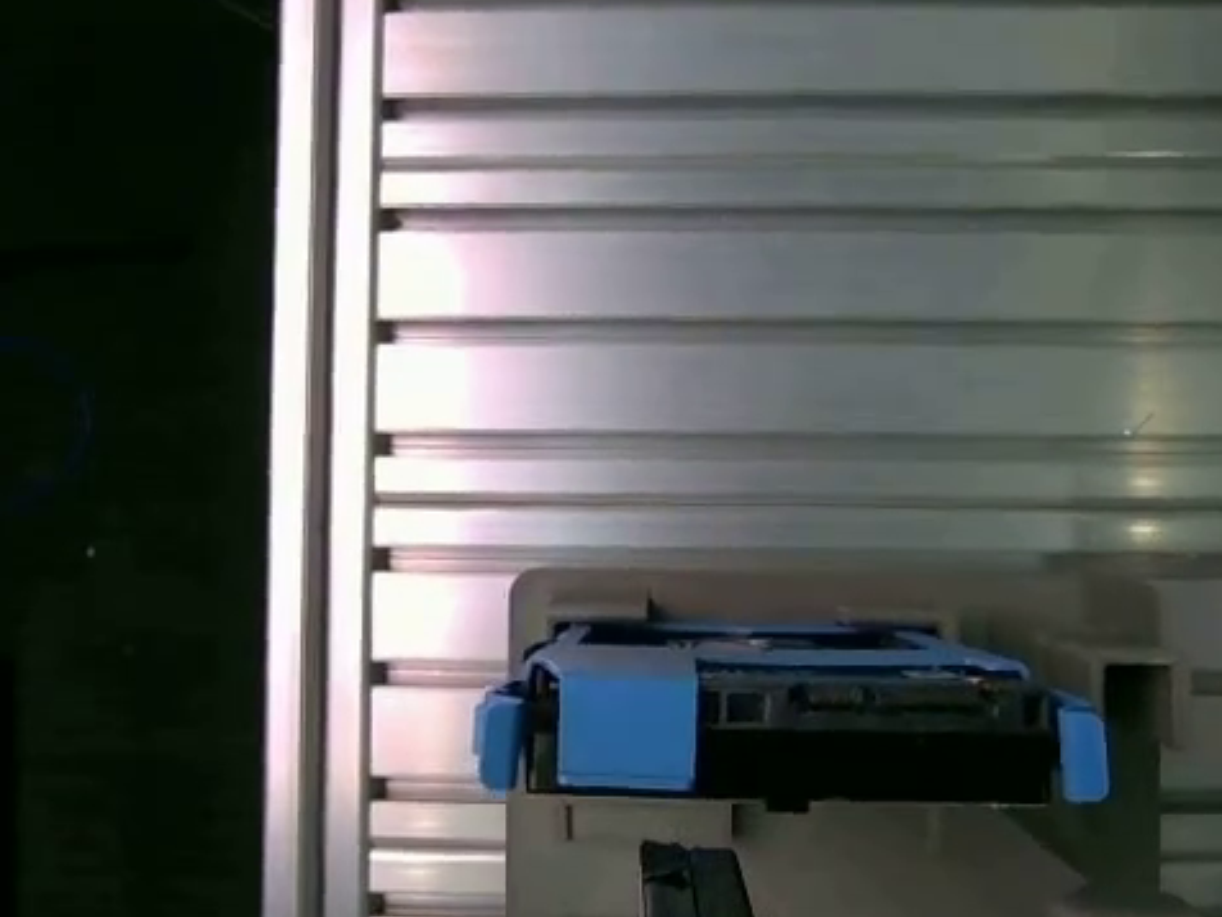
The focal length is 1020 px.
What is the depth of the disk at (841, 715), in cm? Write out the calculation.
True span ≈ 11.5 cm
Edges: (480, 698), (1105, 729)
Span in the image = √((1105 − 480)² + (729 − 698)²) = 626 px
Distance = focal length × true span ÷ span in the image = 1020 × 11.5 ÷ 626 = 18.7 cm
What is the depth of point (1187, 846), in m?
0.339
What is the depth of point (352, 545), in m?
0.353
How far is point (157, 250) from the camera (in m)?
1.157
